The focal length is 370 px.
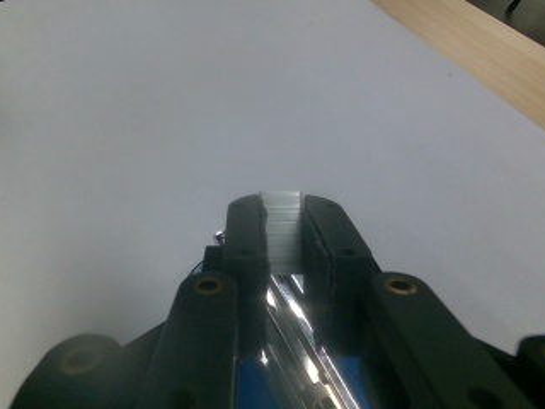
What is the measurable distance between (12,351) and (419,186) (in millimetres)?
220

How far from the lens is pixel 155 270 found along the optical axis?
0.598 ft

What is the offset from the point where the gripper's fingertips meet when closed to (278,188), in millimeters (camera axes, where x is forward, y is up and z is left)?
(96, 15, -2)

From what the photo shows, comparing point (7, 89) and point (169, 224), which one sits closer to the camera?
point (169, 224)

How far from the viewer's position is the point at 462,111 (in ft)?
0.787

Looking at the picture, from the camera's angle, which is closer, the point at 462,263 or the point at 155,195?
the point at 462,263

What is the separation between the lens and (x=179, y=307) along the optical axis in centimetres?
6.4

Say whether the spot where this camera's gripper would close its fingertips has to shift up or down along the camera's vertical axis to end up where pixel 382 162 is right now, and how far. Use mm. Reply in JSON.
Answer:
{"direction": "up", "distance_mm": 31}

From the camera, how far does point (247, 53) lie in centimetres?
27.5

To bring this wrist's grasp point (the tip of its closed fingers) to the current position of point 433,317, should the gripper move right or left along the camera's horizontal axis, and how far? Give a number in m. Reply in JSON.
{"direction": "right", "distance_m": 0.025}

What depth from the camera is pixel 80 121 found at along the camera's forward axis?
0.239m

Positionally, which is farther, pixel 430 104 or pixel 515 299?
pixel 430 104

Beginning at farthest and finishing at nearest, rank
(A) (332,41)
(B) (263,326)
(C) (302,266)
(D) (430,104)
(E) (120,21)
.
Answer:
(E) (120,21) → (A) (332,41) → (D) (430,104) → (C) (302,266) → (B) (263,326)

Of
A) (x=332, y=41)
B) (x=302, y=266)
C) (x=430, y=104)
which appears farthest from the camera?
(x=332, y=41)

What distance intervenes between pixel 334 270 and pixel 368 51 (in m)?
0.240

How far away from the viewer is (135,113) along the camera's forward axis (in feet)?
0.794

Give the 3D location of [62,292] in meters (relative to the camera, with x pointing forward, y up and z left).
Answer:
(0.176, -0.043, 0.104)

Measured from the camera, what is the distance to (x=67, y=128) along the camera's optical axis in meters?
0.236

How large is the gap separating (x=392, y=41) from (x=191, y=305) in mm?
275

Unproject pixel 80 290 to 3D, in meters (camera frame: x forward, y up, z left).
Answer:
(0.176, -0.042, 0.095)

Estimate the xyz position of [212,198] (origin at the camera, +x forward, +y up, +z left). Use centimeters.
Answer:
(20.6, 0.3, 3.4)

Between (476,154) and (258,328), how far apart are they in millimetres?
197

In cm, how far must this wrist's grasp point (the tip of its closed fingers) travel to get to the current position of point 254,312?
4.1

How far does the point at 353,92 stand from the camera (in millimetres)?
250

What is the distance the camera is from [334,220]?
0.092 metres

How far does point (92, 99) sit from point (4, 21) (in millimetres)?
150

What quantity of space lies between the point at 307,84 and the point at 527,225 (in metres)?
0.153
